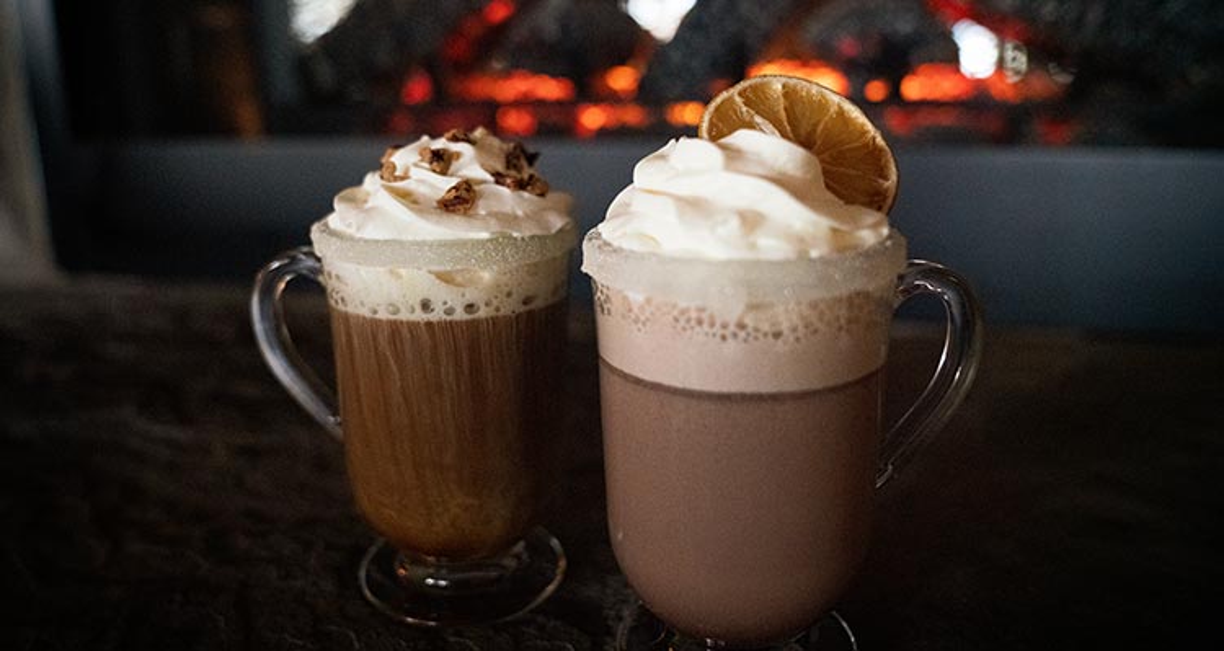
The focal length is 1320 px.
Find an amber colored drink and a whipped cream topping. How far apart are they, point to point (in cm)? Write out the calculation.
Amber colored drink: pixel (449, 425), depth ≈ 42.4 cm
Whipped cream topping: pixel (735, 204), depth ≈ 35.8 cm
Offset across the image ≈ 10.7 cm
Depth offset = 42.4 - 35.8 = 6.6 cm
Straight-line distance = sqrt(offset across the image^2 + depth offset^2) = sqrt(10.7^2 + 6.6^2) = 12.6 cm
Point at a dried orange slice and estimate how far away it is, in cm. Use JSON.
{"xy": [811, 131], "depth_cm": 39.2}
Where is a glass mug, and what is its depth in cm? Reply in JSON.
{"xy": [438, 410], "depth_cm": 42.3}
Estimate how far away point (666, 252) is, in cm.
35.8
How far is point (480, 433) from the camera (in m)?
0.427
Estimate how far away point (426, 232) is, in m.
0.401
